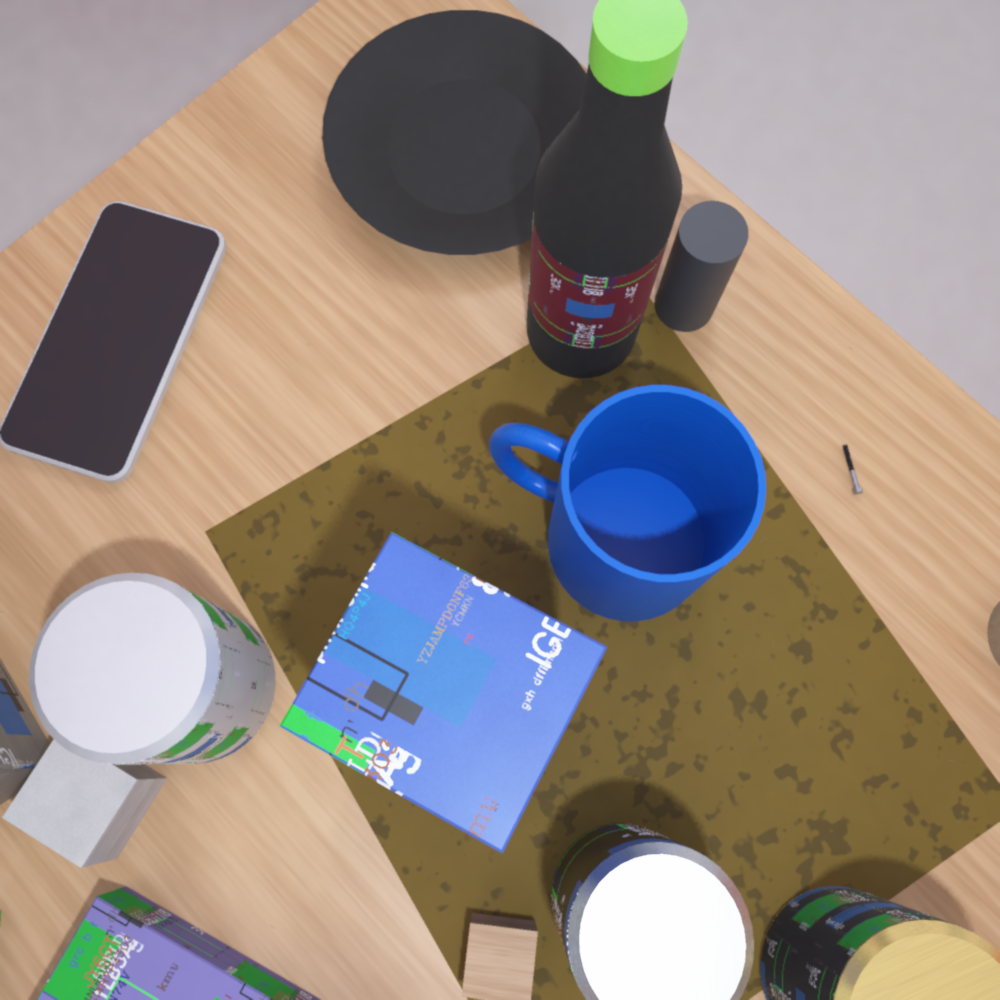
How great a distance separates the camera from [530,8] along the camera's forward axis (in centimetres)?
148.7

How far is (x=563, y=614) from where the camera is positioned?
0.501 m

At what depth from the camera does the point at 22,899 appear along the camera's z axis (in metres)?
0.468

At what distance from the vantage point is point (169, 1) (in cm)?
148.9

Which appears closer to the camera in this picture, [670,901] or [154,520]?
[670,901]

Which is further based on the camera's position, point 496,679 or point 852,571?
point 852,571

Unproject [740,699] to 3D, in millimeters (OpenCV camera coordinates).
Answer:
(118, 98, 491)

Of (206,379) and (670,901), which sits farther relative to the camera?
(206,379)

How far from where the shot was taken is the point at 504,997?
430 millimetres

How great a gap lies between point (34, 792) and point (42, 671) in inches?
3.43

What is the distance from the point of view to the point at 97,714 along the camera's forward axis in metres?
0.381

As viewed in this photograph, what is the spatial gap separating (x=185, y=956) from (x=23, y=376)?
0.989ft

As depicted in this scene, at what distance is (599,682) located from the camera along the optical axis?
493 millimetres

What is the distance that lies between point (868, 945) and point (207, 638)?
0.892 feet

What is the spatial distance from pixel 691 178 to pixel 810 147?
981 millimetres

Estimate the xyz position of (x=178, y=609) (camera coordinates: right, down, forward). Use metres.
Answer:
(-0.126, 0.043, 0.392)

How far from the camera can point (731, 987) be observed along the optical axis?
1.136 ft
